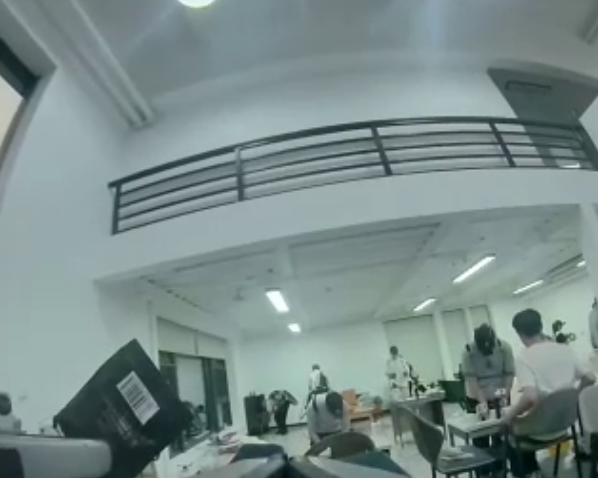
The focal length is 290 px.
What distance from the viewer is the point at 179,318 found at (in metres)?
4.57

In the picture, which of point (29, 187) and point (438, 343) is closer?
point (29, 187)

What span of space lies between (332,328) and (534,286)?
5578 millimetres

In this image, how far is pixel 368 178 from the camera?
316.2 centimetres

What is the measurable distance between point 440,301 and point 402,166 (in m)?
4.29

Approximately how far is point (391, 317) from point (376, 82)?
4.68 meters

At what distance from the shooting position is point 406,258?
4371 mm

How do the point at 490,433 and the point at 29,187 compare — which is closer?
the point at 490,433

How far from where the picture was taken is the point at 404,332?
6032mm

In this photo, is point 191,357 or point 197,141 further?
point 191,357

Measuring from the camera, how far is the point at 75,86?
10.048 ft

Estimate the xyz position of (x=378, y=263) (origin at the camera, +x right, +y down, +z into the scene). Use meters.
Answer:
(1.229, 0.359, 4.417)

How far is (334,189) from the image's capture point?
3.02 m

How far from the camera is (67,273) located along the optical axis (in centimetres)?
244.6

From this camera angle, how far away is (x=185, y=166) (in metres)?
3.61

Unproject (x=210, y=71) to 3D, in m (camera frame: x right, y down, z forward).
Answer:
(-1.248, -2.514, 4.061)

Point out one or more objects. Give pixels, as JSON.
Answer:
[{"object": "white barcode label", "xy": [138, 398]}]

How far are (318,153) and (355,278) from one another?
227.3 centimetres
